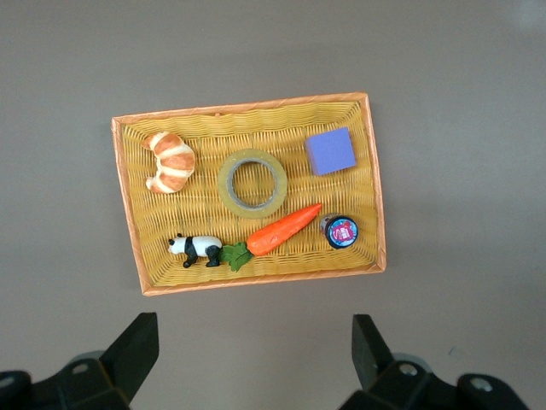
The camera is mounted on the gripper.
If a lid made to fit the yellow-orange woven tray at (275, 127) were put over the tape at (243, 209), would it be too small? Format: JSON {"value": "no"}
Which one is the better candidate to be covered up by placing the other over it, the tape at (243, 209) or the yellow-orange woven tray at (275, 127)? Format: JSON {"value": "the tape"}
To put the croissant at (175, 157) at the image centre by turning the camera, should the camera turn right or left? Format: JSON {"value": "left"}
